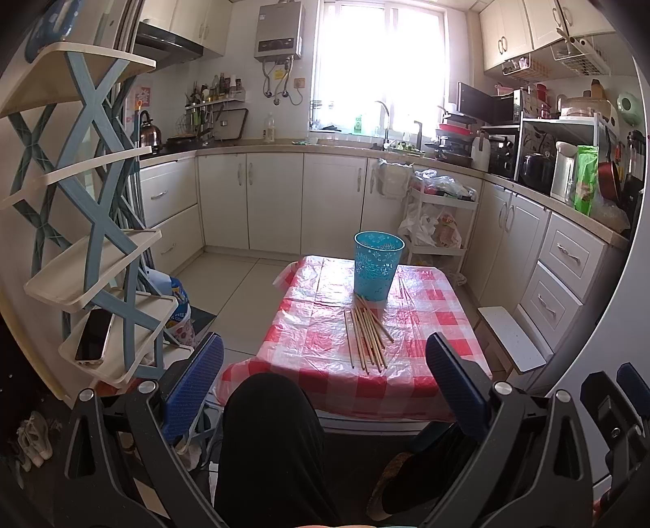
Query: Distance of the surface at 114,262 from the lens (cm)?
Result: 28.9
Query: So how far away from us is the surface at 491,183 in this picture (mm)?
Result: 1164
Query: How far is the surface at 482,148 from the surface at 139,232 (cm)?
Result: 177.8
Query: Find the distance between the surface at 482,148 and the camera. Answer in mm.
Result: 1258
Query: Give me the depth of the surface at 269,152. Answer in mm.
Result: 1379
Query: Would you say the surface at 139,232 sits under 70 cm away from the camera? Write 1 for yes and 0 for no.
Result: 1
